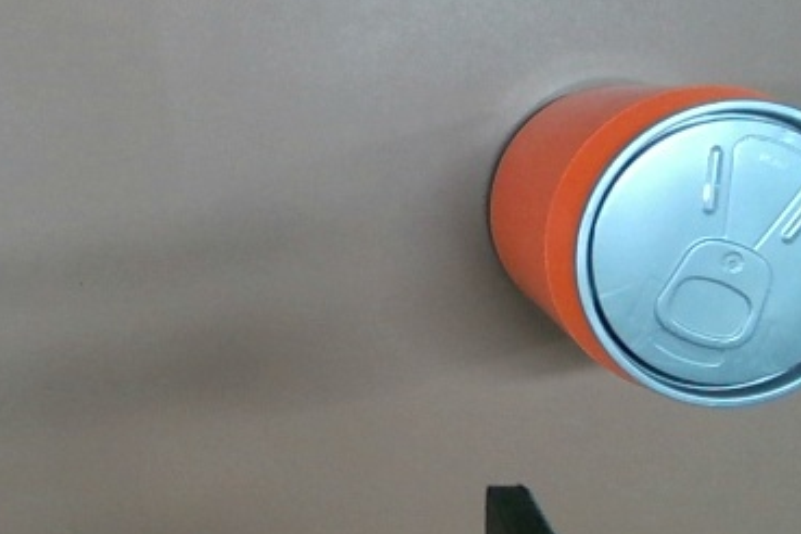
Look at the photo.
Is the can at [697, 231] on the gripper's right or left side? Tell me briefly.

Relative to my fingers, the can at [697, 231] is on my right.

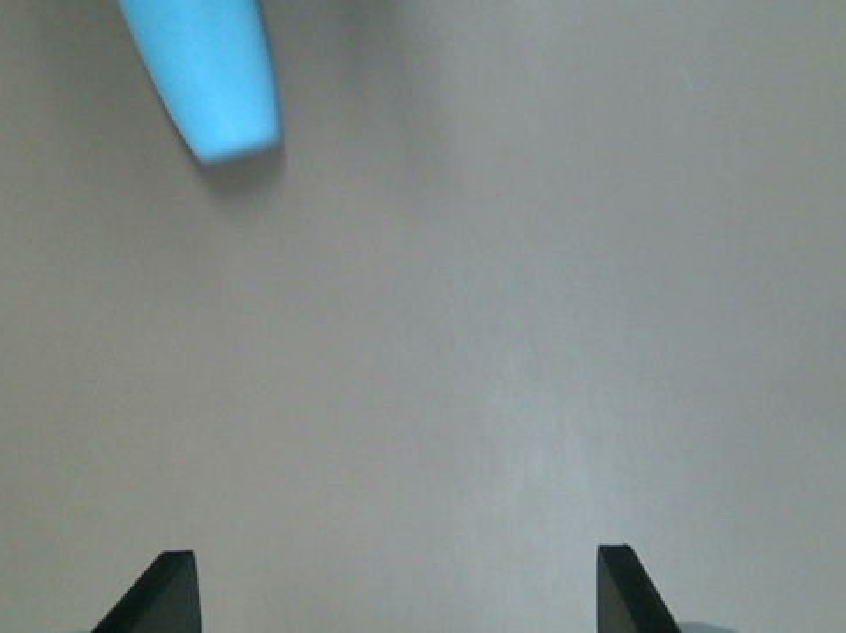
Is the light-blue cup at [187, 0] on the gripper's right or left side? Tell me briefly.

Relative to my fingers, the light-blue cup at [187, 0] is on my left.

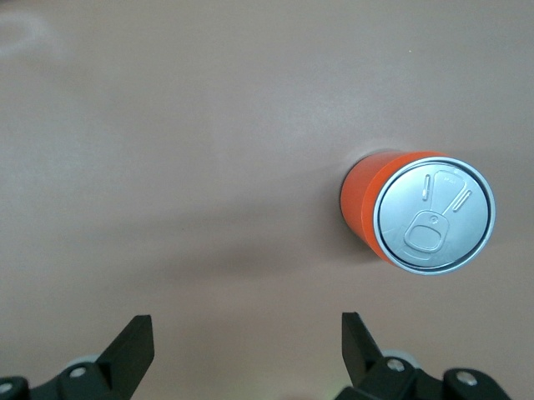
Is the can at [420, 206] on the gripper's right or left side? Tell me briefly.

Relative to my fingers, the can at [420, 206] is on my right.

